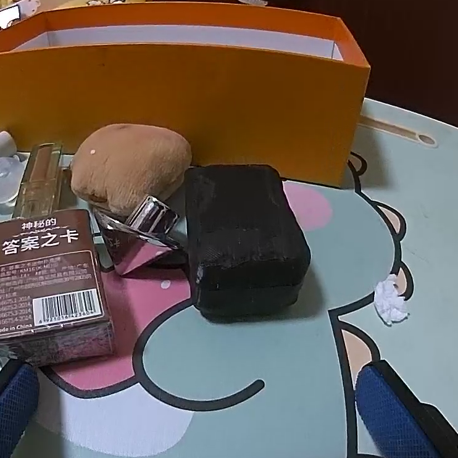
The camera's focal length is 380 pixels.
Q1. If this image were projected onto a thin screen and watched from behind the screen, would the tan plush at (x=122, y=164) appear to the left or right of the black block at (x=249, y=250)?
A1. Right

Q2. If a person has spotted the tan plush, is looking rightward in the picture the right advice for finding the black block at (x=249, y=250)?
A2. Yes

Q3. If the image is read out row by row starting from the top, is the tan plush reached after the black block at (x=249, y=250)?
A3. No

